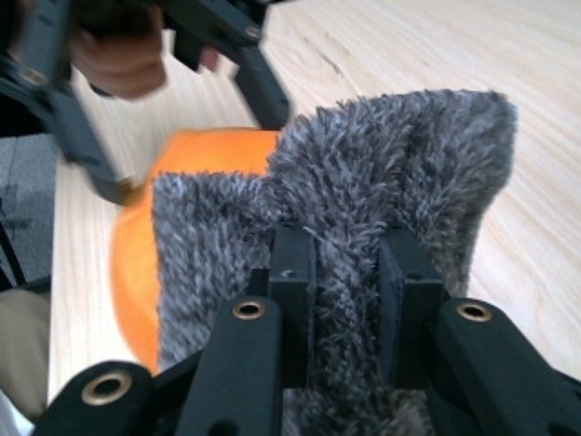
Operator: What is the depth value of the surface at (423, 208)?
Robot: 9.3 cm
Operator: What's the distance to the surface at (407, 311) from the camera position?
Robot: 7.3 cm
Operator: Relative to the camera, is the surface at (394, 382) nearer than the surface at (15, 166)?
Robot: Yes
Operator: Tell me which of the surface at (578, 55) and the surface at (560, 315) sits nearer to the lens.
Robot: The surface at (560, 315)
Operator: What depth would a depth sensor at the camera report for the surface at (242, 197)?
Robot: 9.0 cm
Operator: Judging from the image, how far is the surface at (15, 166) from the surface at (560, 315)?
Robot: 174.8 cm
